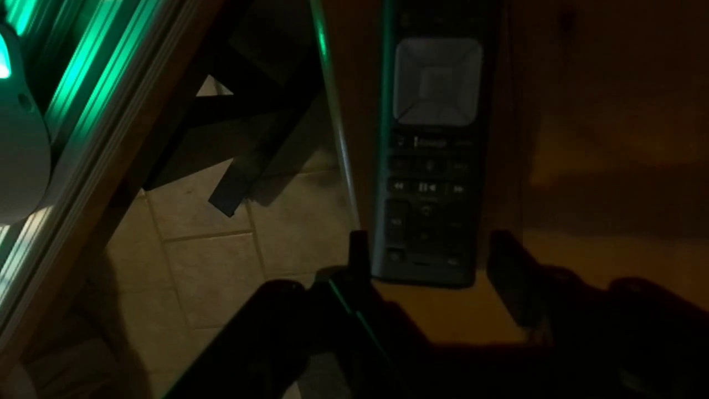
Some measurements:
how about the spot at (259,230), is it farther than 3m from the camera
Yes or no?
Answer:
No
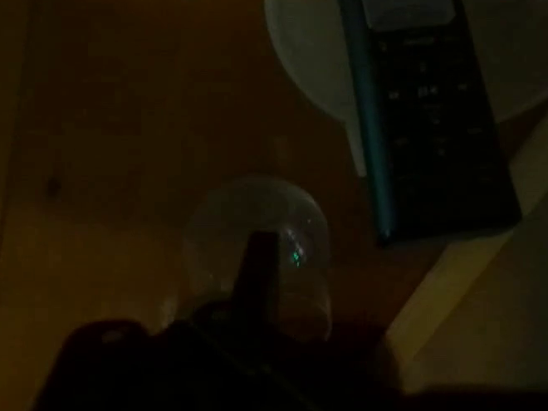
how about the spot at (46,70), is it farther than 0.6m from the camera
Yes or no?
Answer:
No
